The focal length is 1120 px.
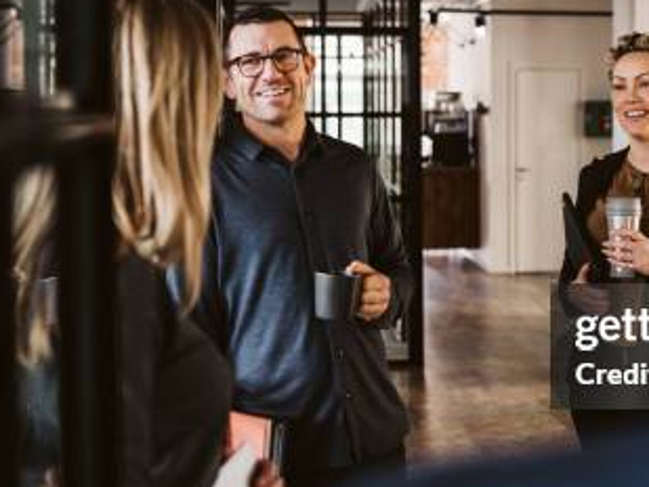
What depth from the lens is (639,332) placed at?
10.6 feet

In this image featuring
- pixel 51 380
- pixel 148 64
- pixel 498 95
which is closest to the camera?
pixel 51 380

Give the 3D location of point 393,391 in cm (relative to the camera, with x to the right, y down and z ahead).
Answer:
(14, 29, 221)

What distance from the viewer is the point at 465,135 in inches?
532

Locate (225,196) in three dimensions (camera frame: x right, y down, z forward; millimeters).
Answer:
(-161, -79, 1877)

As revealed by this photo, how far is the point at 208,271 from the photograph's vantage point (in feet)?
5.91

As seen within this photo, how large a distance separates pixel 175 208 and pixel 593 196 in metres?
2.34

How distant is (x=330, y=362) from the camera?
6.49ft

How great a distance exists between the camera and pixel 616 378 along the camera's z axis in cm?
320

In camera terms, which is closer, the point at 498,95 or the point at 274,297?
the point at 274,297

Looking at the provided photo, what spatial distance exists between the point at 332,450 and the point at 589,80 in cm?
1132

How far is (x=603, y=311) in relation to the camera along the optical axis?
120 inches

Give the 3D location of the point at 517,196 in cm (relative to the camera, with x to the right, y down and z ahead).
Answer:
(221, -54, 1271)

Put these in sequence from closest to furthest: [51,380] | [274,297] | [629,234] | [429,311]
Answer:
[51,380] < [274,297] < [629,234] < [429,311]

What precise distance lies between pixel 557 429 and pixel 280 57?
4583mm

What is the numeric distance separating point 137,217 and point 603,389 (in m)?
2.53

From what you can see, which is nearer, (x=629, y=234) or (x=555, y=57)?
(x=629, y=234)

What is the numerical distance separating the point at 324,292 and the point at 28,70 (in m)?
1.11

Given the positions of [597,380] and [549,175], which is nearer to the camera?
[597,380]

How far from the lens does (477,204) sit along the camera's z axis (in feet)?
43.8

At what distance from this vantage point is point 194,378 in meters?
1.03

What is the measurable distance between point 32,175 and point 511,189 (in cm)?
1243

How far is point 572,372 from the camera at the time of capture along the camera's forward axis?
3315 mm
